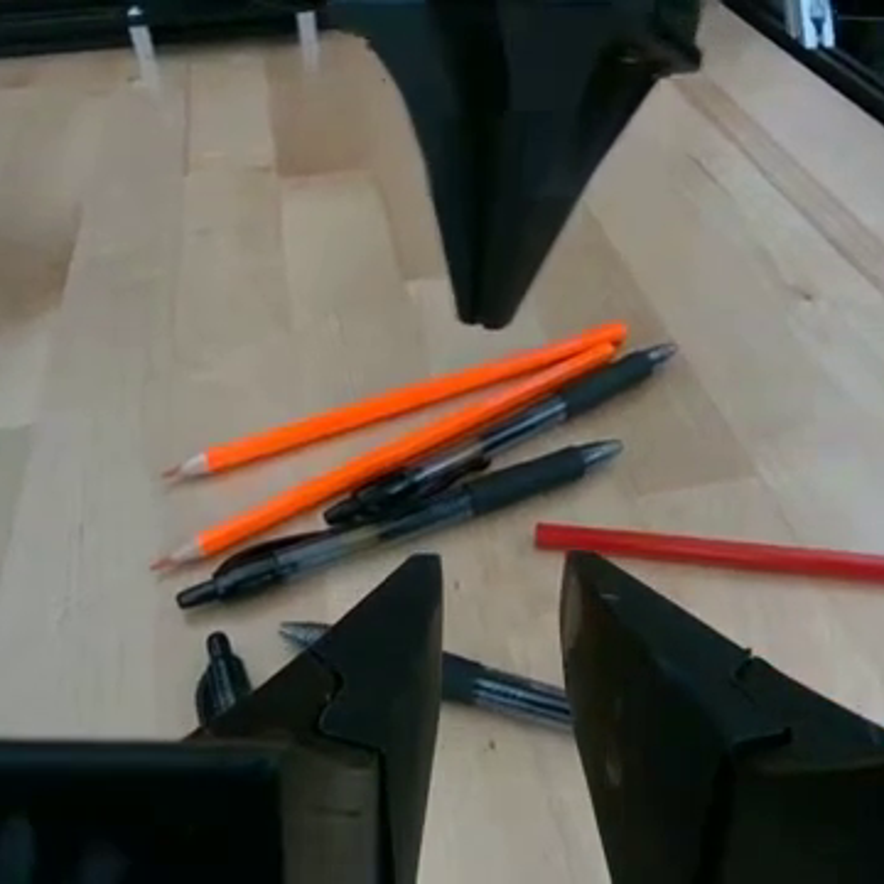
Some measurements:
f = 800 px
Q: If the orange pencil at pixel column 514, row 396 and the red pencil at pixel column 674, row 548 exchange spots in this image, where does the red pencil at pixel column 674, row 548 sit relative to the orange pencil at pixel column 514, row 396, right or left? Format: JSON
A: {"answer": "left"}
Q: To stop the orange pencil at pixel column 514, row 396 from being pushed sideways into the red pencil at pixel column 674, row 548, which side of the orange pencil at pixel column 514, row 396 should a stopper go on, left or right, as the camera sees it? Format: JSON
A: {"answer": "right"}
